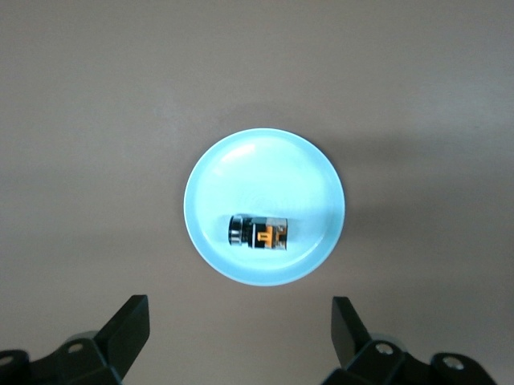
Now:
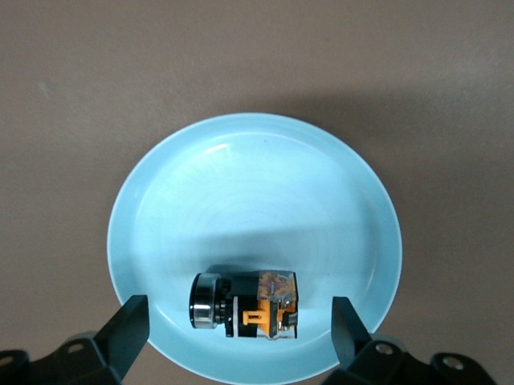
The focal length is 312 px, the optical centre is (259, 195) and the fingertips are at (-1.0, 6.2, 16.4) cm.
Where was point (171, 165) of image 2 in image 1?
[221, 155]
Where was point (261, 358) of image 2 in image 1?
[266, 271]
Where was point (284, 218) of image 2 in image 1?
[282, 188]
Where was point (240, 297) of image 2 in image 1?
[256, 224]
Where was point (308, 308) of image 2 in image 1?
[294, 241]
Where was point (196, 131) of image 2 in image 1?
[236, 137]
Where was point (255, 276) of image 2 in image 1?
[265, 217]
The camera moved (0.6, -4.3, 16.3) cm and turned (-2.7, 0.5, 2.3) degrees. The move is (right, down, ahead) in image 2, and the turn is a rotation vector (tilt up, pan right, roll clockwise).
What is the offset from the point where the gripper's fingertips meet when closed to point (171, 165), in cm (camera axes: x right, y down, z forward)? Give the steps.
Same point in image 1: (221, 155)
Lens distortion: small
Without the rotation = (221, 155) rotated by (2.7, -0.5, -2.3) degrees = (216, 142)
Shift in x = 216 - 171 = 45 px
Pixels from centre = 216 - 259 = -43 px
Depth = (focal length * move right - pixels from centre * move ahead) / shift = (312 * 0.6 - (-43) * 16.3) / 45 = (187.2 - (-700.9)) / 45 = 888.1 / 45 = 19.7 cm
Right of the camera = (x - centre x) * depth / focal length = (171 - 259) * 19.7 / 312 = -5.6 cm
Down from the camera = (y - centre y) * depth / focal length = (165 - 195) * 19.7 / 312 = -1.9 cm
Offset = (right, down, depth) - fingertips = (-5.6, -1.9, 19.7) - (-1.0, 6.2, 16.4) = (-4.6, -8.1, 3.3) cm
Between the fingers? no
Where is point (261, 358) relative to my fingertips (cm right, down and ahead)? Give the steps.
Same point in image 1: (266, 271)
Lens distortion: small
Without the rotation = (266, 271) rotated by (2.7, -0.5, -2.3) degrees = (266, 255)
Shift in y = 255 - 358 = -103 px
Pixels from centre = 255 - 195 = 60 px
Depth = (focal length * move down - pixels from centre * move ahead) / shift = (312 * (-4.3) - 60 * 16.3) / (-103) = (-1341.6 - 978) / (-103) = -2319.6 / (-103) = 22.5 cm
Right of the camera ≈ 0.1 cm
Down from the camera ≈ 11.9 cm
Offset = (right, down, depth) - fingertips = (0.1, 11.9, 22.5) - (-1.0, 6.2, 16.4) = (1.1, 5.7, 6.1) cm
Between the fingers? no
